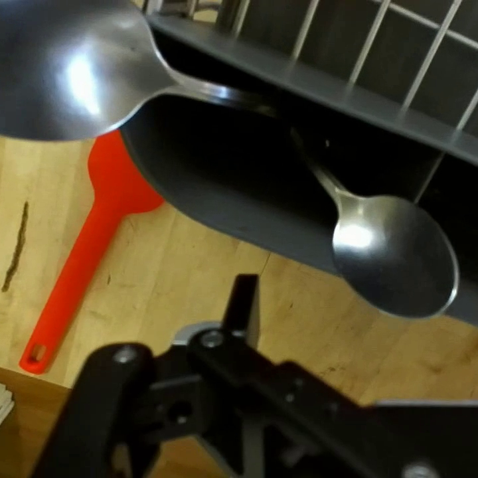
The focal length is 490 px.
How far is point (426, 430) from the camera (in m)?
0.087
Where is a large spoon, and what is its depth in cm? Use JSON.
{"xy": [34, 66], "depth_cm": 11.1}
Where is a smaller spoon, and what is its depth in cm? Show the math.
Position in the image: (395, 255)
Endpoints: (354, 289), (394, 196)
Size in pixels = sqrt((394 - 354)^2 + (289 - 196)^2) = 101 px
True size ≈ 3.5 cm
Distance = focal length * true size / size in pixels = 490 * 3.5 / 101 = 17.0 cm
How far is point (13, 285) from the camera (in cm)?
36.4
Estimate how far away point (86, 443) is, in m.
0.083
